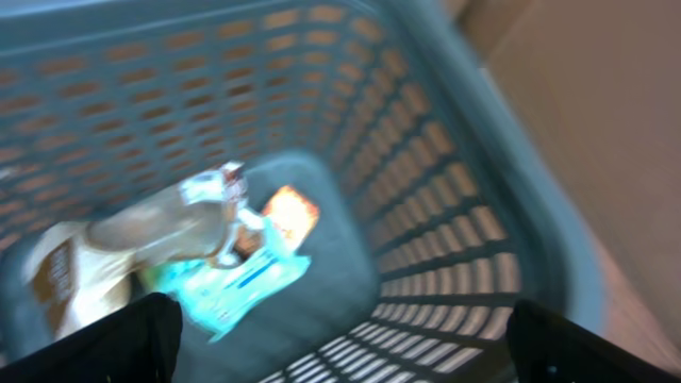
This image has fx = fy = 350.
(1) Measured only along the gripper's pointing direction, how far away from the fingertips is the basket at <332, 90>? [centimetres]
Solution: 27.9 cm
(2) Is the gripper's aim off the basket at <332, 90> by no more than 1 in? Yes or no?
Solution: Yes
